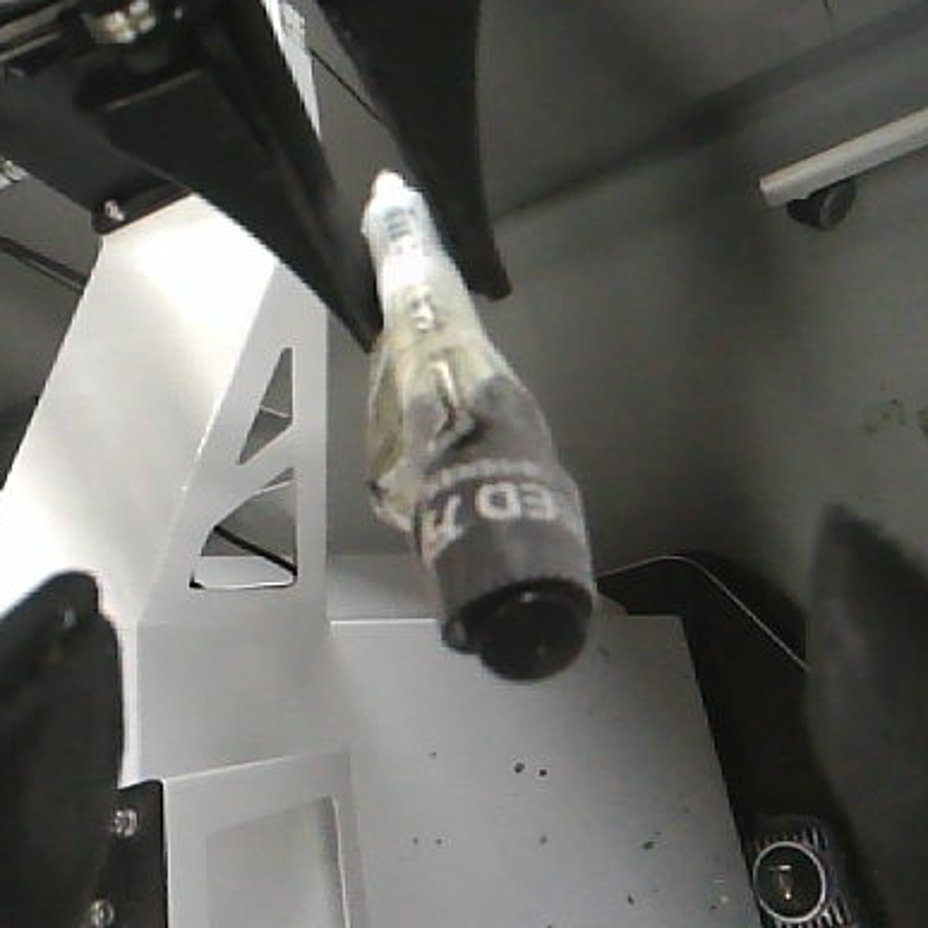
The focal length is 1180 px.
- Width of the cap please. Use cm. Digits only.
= 1.4
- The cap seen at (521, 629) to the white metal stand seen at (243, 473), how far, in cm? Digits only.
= 41.0
